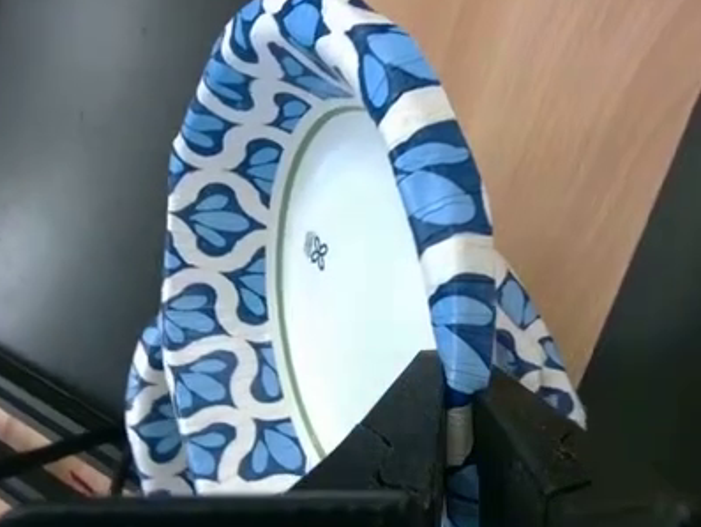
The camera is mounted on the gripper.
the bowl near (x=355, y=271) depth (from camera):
16 cm.
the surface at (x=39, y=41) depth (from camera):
43 cm.
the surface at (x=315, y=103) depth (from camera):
16 cm.
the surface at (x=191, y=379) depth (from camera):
19 cm.
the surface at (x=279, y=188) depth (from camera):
19 cm.
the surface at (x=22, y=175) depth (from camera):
43 cm.
